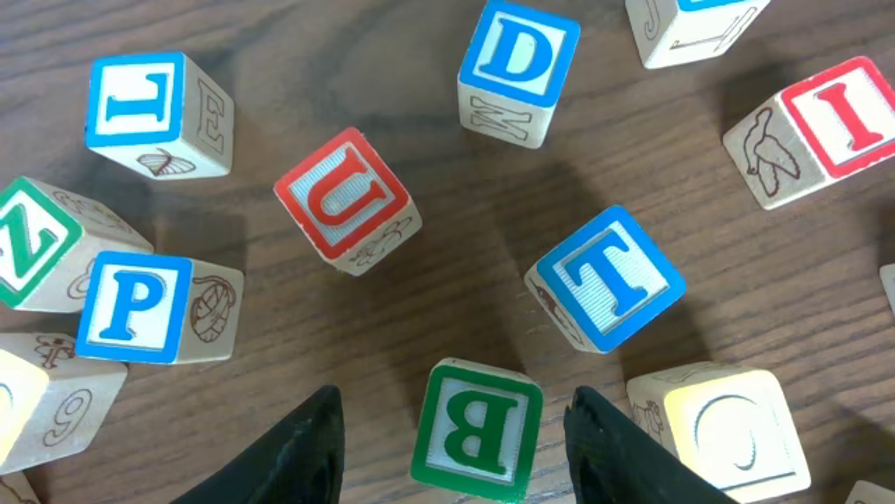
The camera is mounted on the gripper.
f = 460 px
Input: If the robot collected items in top-down order as shown in the photo, which of the pale wooden cube at (60, 387) or the block at (518, 62) would be collected earlier?
Output: The block
Input: If a robot sorting these two by position mixed up its rule and ordered them right-to-left instead of left-to-right, which comes first, the block at (518, 62) or the pale wooden cube at (60, 387)?
Output: The block
Input: Which way would a fan aimed from the block at (518, 62) at the pale wooden cube at (60, 387) push the air, right or left as seen by the camera?
Output: Left
